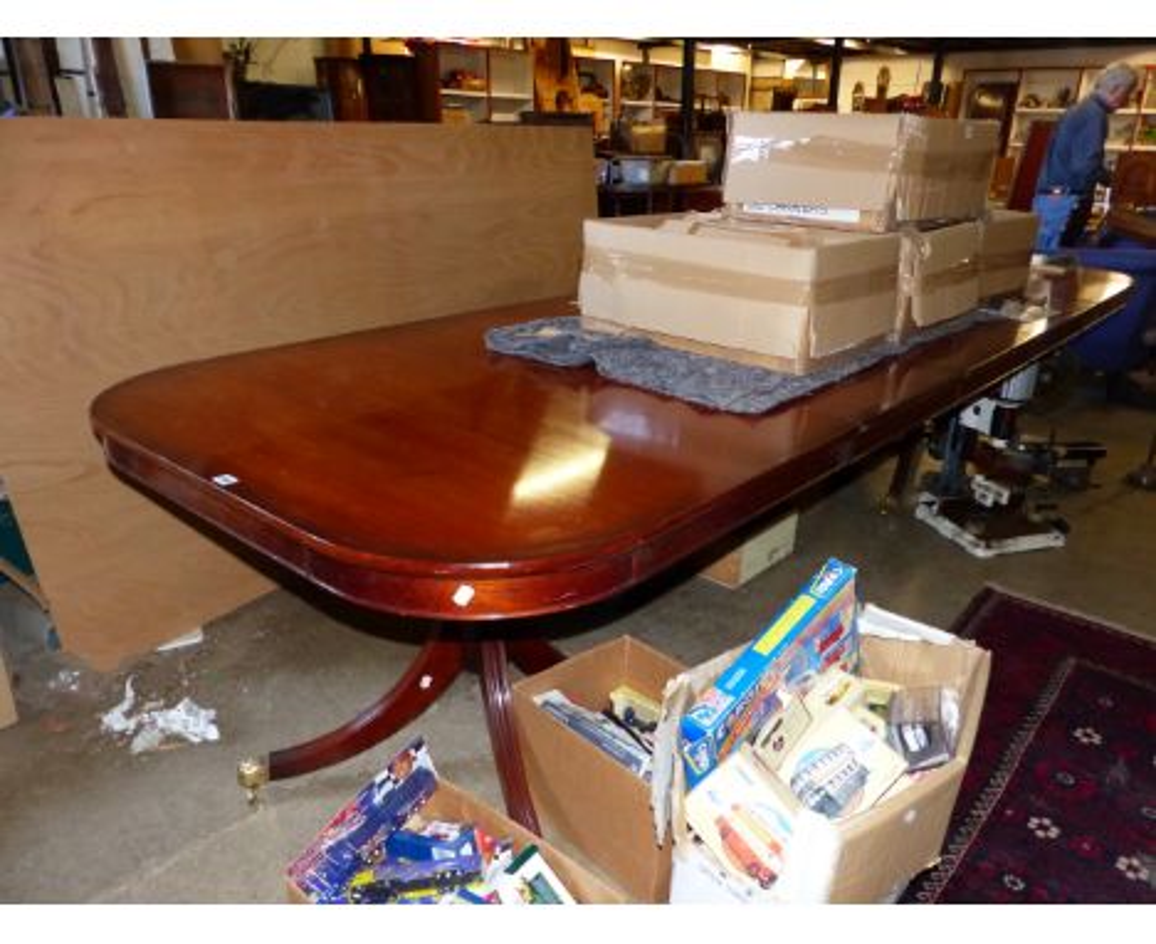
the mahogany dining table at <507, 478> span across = 106 centimeters
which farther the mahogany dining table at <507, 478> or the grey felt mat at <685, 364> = the grey felt mat
